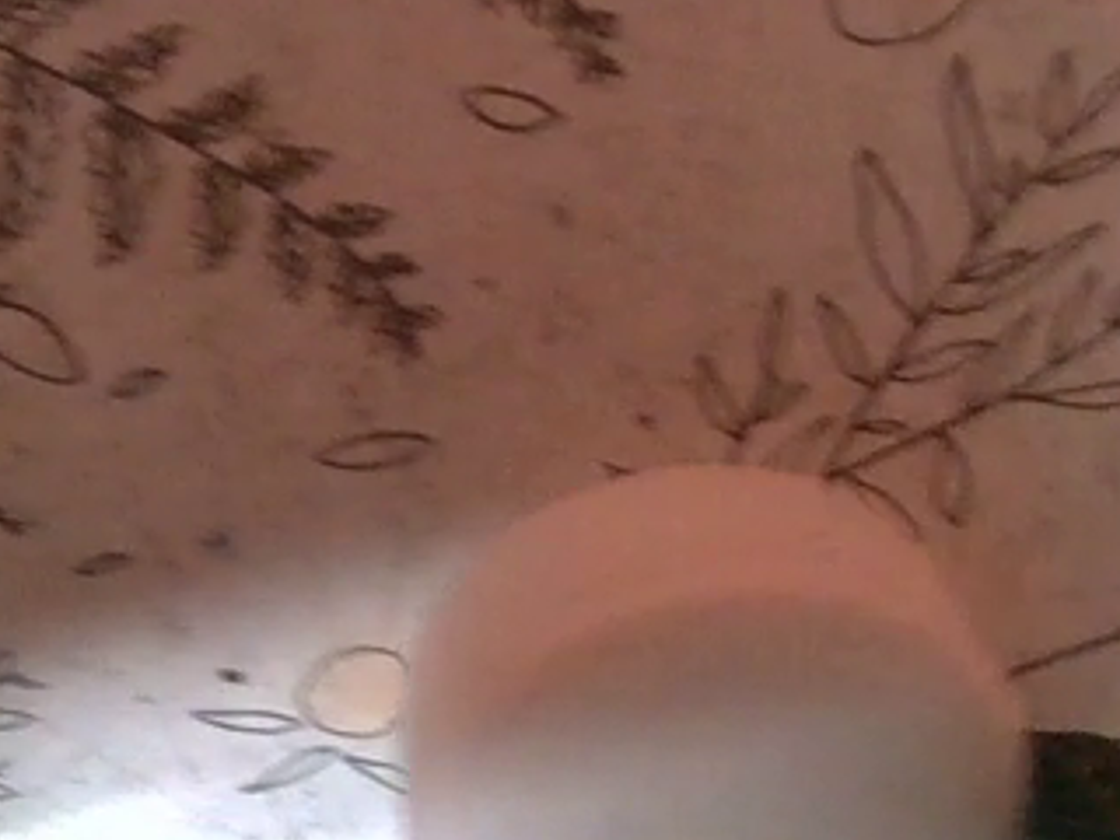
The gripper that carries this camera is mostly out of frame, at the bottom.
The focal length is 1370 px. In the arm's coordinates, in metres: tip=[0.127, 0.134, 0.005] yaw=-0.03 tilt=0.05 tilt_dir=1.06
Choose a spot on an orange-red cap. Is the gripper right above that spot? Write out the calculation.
Orange-red cap: pixel (708, 733)
Spot straight below the gripper: (443, 815)
Offset right in the image: about 0.016 m
Offset up in the image: about 0.014 m
Image right, in the arm's axes = (cos(yaw), sin(yaw)) = (cos(-0.03), sin(-0.03)) = (1.000, -0.030)
Image up, in the arm's axes = (-sin(yaw), cos(yaw)) = (0.030, 1.000)
Move = offset right * image right + offset up * image up = 0.016 * (1.000, -0.030) + 0.014 * (0.030, 1.000) = (0.016, 0.014) m
Goal = tip + move = (0.127, 0.134) + (0.016, 0.014) = (0.143, 0.148) m
Length of the move = sqrt(0.016^2 + 0.014^2) = 0.021 m
Lined up (within 0.02 m)? 0.021 >= 0.02, so no
